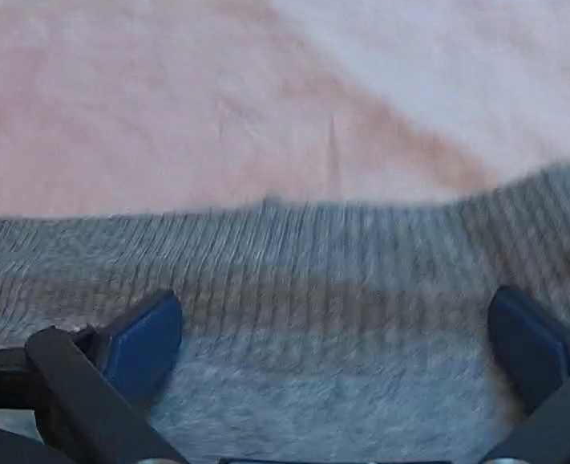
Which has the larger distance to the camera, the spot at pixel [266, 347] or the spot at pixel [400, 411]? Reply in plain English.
Farther: the spot at pixel [266, 347]

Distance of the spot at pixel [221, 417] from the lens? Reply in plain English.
It's 14.1 centimetres away.

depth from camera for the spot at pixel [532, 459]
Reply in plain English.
Estimated at 6.2 centimetres.

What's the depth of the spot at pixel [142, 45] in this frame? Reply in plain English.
The depth is 33.6 centimetres.

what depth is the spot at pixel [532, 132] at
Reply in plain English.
It's 19.4 centimetres away.

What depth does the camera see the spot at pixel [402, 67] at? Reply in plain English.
Roughly 24.5 centimetres.

